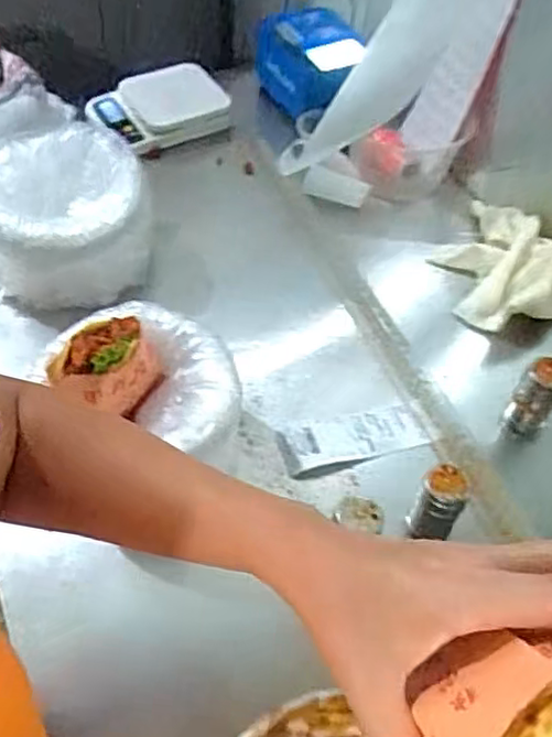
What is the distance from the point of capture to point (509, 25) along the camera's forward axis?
2.786 ft

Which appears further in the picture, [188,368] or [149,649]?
[188,368]

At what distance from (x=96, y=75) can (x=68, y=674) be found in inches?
46.04

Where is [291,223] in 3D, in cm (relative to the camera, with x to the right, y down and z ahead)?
(1.9, -19.1, 95.4)

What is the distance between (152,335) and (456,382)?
1.264ft

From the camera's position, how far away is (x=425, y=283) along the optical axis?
0.905m

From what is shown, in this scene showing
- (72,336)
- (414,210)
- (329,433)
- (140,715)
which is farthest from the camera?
(414,210)

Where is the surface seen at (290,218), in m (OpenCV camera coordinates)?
(0.018, -0.197, 0.954)

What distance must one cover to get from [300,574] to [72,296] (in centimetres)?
58.8

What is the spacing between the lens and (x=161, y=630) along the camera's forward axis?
0.580 metres

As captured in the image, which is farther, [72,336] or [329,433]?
[329,433]

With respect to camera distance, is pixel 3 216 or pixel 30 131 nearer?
pixel 3 216

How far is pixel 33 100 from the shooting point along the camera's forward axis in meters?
0.931

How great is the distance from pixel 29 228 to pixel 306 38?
1.788ft

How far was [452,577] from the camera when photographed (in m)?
0.291

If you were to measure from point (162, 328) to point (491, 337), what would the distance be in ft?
1.240

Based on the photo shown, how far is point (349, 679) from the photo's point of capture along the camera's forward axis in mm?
292

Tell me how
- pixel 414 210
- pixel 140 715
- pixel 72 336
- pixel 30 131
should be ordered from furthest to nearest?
pixel 414 210 > pixel 30 131 > pixel 72 336 > pixel 140 715

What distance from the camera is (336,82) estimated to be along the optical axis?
3.247 feet

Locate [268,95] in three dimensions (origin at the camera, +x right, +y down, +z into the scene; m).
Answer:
(-0.013, -0.388, 1.043)

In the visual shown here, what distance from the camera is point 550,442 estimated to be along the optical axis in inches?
31.87

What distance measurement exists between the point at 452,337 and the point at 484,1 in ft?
1.226

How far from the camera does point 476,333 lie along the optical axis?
0.817 meters
